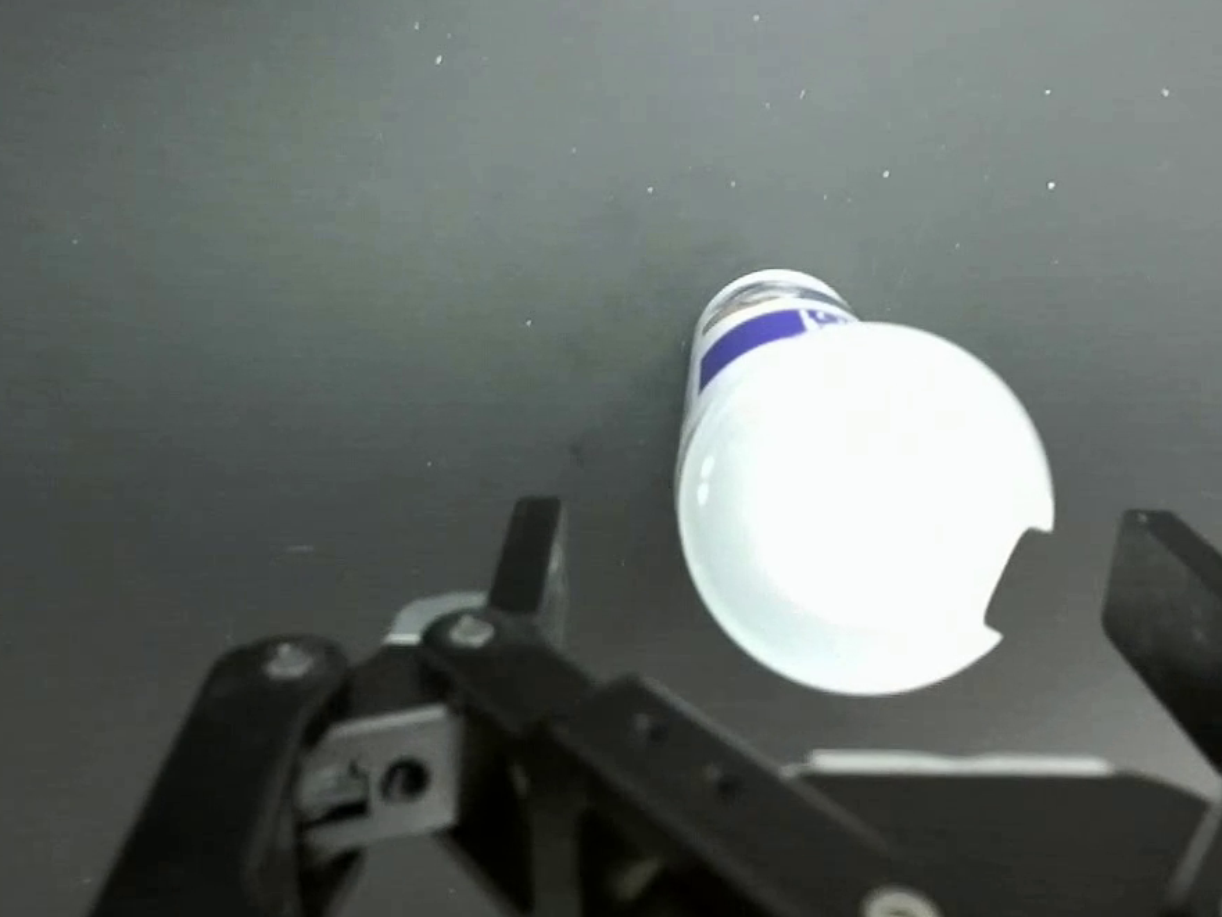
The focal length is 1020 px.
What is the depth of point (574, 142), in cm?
35.6
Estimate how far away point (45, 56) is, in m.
0.36
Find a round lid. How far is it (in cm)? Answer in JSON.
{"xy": [868, 505], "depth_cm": 19.7}
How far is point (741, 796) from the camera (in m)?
0.08
